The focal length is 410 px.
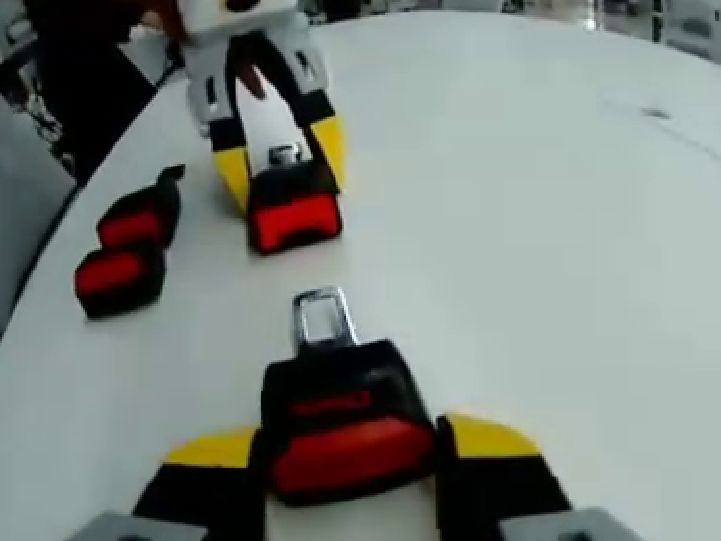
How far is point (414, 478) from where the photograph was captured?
109mm

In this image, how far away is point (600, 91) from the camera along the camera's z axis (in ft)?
1.305

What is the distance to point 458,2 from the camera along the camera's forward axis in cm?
140.2

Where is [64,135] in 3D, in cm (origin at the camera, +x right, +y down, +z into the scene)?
(-95.7, -42.6, 100.9)

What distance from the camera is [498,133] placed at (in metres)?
0.316

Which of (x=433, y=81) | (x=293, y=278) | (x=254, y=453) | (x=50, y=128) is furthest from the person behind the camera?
(x=50, y=128)

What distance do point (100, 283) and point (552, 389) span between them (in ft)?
0.716

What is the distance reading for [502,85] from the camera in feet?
1.420

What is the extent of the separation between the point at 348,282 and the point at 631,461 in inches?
5.78

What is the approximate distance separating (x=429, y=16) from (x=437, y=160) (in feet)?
3.889

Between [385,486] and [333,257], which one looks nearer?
[385,486]

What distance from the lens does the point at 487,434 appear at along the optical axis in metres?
0.095

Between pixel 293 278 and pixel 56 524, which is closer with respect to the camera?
pixel 56 524

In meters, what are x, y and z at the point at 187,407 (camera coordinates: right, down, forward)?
(-0.069, 0.056, 0.148)

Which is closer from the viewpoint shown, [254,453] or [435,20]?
[254,453]

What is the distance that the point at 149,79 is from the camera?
0.975 meters

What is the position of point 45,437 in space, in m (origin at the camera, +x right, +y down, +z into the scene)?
(-0.143, 0.081, 0.134)

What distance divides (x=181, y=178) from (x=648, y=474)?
38.7cm

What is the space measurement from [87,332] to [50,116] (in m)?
1.200

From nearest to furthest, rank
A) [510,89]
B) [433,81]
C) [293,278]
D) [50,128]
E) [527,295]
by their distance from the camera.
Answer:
[527,295] → [293,278] → [510,89] → [433,81] → [50,128]

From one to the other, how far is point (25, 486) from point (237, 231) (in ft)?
0.637

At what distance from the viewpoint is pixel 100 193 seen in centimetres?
35.7

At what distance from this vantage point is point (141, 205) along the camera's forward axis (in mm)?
237
